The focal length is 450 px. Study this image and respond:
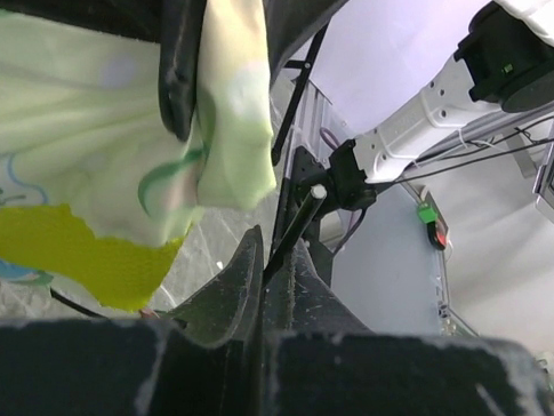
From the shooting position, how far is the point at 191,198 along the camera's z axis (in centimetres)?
9.3

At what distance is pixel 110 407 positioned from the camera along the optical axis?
3.1 cm

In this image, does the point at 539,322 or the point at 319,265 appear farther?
the point at 539,322

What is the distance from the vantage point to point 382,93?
2.844 feet

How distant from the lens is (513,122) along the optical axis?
841mm

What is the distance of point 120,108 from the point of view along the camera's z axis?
92mm

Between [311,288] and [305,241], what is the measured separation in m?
0.56

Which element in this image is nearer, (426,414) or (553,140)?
(426,414)

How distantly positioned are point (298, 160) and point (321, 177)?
7.6cm

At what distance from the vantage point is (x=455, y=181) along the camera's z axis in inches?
44.98

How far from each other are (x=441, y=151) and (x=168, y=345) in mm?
945

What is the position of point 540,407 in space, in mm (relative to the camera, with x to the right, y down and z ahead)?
(18, 14, 30)

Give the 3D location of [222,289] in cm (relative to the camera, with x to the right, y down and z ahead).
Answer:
(-1.2, 1.7, 9.7)

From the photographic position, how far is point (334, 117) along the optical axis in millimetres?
893

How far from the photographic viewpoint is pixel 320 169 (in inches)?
29.43

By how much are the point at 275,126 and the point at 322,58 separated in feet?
0.68

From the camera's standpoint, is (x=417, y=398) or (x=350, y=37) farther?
(x=350, y=37)

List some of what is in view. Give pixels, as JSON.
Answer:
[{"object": "thin dark pole", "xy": [300, 222]}]
